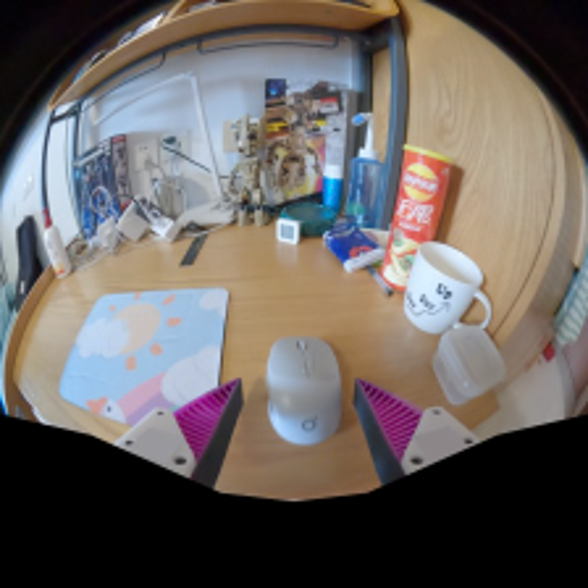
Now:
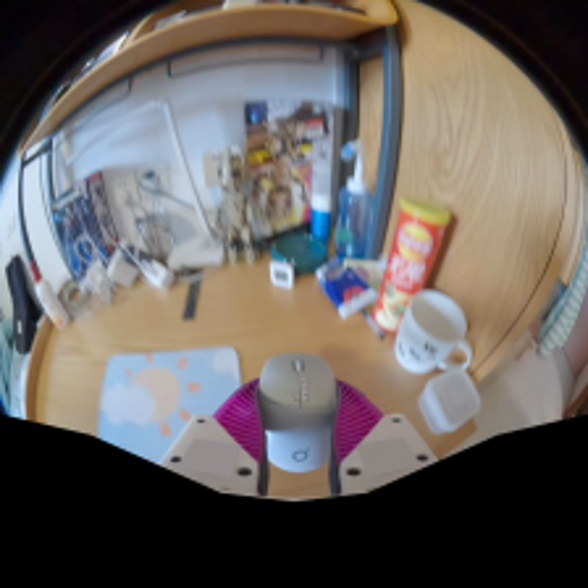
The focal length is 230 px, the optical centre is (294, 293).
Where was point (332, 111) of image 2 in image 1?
[346, 92]
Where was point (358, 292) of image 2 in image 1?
[365, 251]
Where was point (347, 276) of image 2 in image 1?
[355, 236]
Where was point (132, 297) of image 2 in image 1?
[136, 249]
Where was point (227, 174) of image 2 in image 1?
[243, 137]
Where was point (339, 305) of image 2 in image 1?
[345, 261]
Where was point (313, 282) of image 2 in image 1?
[320, 242]
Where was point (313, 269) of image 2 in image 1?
[321, 232]
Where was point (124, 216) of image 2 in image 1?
[141, 178]
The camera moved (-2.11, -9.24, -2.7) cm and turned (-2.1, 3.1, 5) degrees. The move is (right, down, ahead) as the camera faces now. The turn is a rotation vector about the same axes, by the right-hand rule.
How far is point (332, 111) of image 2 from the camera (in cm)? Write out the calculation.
Same point in image 1: (346, 92)
Lens distortion: too large to triangulate
Depth ≈ 37.1 cm
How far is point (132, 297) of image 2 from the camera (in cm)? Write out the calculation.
Same point in image 1: (136, 249)
Lens distortion: too large to triangulate
Depth ≈ 42.9 cm
